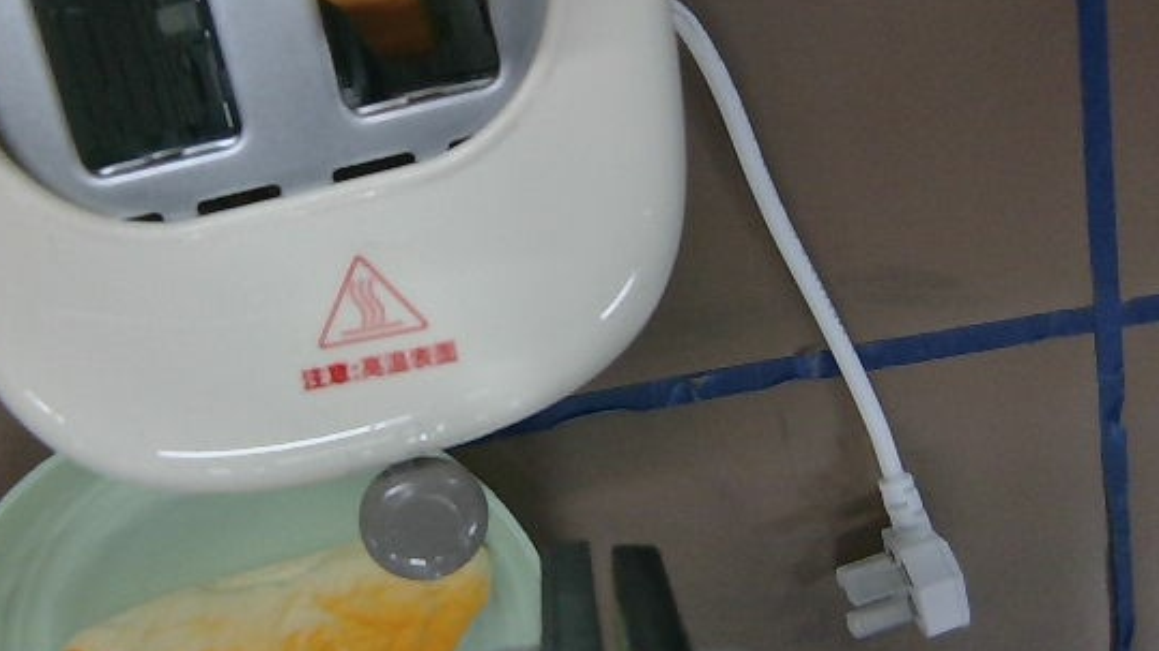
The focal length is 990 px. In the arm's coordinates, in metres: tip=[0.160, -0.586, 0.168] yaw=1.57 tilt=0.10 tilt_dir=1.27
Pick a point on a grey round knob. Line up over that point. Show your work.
Grey round knob: at (422, 516)
Spot straight below the gripper: (516, 364)
Offset right in the image: about -0.028 m
Offset up in the image: about 0.003 m
Image right, in the arm's axes = (cos(yaw), sin(yaw)) = (cos(1.57), sin(1.57)) = (0.001, 1.000)
Image up, in the arm's axes = (-sin(yaw), cos(yaw)) = (-1.000, 0.001)
Move = offset right * image right + offset up * image up = -0.028 * (0.001, 1.000) + 0.003 * (-1.000, 0.001) = (-0.003, -0.028) m
Target = tip + move = (0.160, -0.586) + (-0.003, -0.028) = (0.157, -0.614) m
Distance to move = sqrt((-0.003)^2 + (-0.028)^2) = 0.028 m
Lined up already (within 0.02 m)? 0.028 >= 0.02, so no
